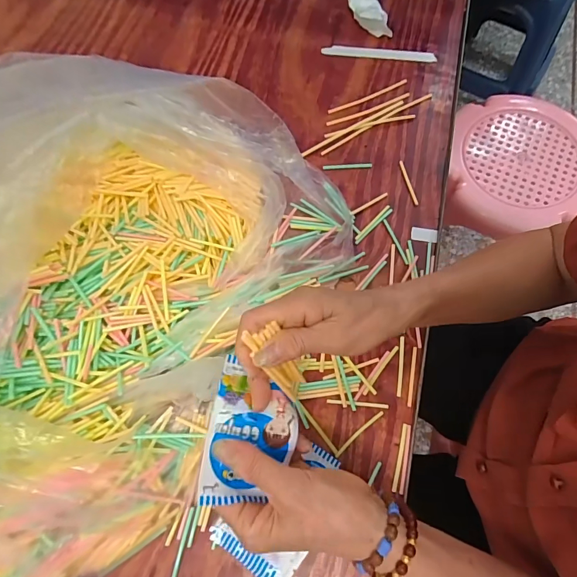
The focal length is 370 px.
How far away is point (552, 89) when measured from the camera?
1.28 meters

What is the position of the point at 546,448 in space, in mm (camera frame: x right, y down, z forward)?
(211, 131, 272)

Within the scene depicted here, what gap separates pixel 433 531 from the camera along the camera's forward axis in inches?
10.64

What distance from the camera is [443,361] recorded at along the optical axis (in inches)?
18.67

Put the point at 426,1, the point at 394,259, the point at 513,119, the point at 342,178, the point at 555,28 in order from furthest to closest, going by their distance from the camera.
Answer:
the point at 555,28, the point at 513,119, the point at 426,1, the point at 342,178, the point at 394,259

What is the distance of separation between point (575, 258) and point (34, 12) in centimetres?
79.3

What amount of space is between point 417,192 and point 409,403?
0.26 meters

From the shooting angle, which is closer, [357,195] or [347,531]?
[347,531]

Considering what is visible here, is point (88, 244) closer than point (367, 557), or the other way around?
point (367, 557)

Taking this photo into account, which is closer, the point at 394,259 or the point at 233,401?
the point at 233,401

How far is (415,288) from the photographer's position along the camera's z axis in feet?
0.98

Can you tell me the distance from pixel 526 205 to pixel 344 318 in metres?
0.58

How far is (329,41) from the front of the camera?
555mm

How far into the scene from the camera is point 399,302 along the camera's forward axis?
283 millimetres

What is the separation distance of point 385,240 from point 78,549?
1.350 feet

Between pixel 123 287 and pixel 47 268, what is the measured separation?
0.07 m

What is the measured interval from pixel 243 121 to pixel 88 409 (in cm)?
33.9

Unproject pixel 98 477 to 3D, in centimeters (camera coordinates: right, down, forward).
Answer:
(-16.2, 16.7, 34.6)

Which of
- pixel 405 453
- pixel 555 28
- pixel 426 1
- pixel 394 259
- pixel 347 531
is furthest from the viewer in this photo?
pixel 555 28

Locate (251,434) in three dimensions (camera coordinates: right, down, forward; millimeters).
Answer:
(-25, 108, 276)

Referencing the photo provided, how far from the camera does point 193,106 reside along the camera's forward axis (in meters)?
0.43

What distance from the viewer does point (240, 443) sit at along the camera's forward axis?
0.25m

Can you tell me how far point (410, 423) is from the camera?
35.5cm
